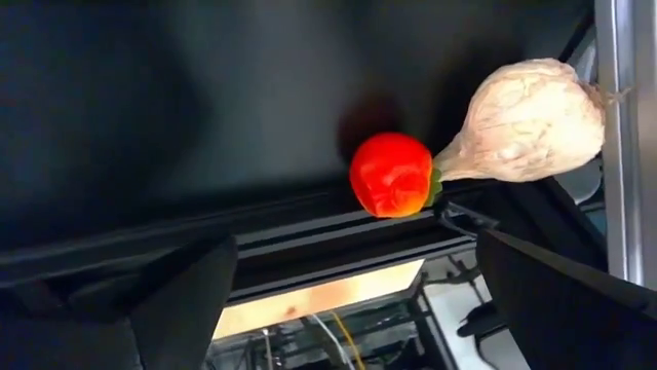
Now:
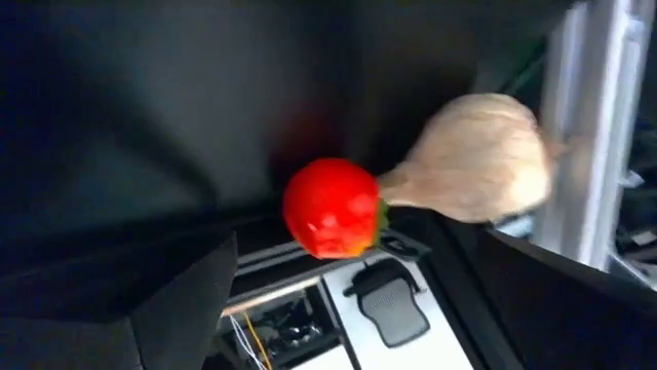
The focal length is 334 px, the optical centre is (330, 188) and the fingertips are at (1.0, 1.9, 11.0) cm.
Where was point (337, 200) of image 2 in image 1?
[389, 162]
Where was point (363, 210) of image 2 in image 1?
[414, 171]
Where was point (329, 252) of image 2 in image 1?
[385, 210]
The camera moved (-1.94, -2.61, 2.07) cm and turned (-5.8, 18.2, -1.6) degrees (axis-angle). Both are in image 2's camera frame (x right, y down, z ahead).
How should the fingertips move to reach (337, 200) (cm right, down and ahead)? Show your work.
In image 1: (389, 162)
Lens distortion: small
With the camera's turn undone = (389, 162) rotated by (5.8, -18.2, 1.6) degrees = (283, 128)
Parallax in y = 128 - 200 = -72 px
Pixels from centre = 128 - 188 = -60 px
Depth = (focal length × move down - pixels from centre × move ahead) / parallax = (334 × (-2.61) - (-60) × 2.07) / (-72) = (-871.74 - (-124.2)) / (-72) = -747.54 / (-72) = 10.4 cm
Right of the camera = (x - centre x) × depth / focal length = (337 - 330) × 10.4 / 334 = 0.2 cm
Down from the camera = (y - centre y) × depth / focal length = (200 - 188) × 10.4 / 334 = 0.4 cm
From the fingertips = (right, down, depth) - fingertips = (0.2, 0.4, 10.4) - (1.0, 1.9, 11.0) = (-0.8, -1.5, -0.6) cm
Would the fingertips close on that exact spot? maybe
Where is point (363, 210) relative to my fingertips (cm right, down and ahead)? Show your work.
In image 1: (414, 171)
Lens distortion: small
With the camera's turn undone = (414, 171) rotated by (5.8, -18.2, 1.6) degrees = (307, 138)
Parallax in y = 138 - 210 = -72 px
Pixels from centre = 138 - 188 = -50 px
Depth = (focal length × move down - pixels from centre × move ahead) / parallax = (334 × (-2.61) - (-50) × 2.07) / (-72) = (-871.74 - (-103.5)) / (-72) = -768.24 / (-72) = 10.7 cm
Right of the camera = (x - centre x) × depth / focal length = (363 - 330) × 10.7 / 334 = 1.1 cm
Down from the camera = (y - centre y) × depth / focal length = (210 - 188) × 10.7 / 334 = 0.7 cm
From the fingertips = (right, down, depth) - fingertips = (1.1, 0.7, 10.7) - (1.0, 1.9, 11.0) = (0.1, -1.2, -0.3) cm
Would the fingertips close on that exact spot? maybe
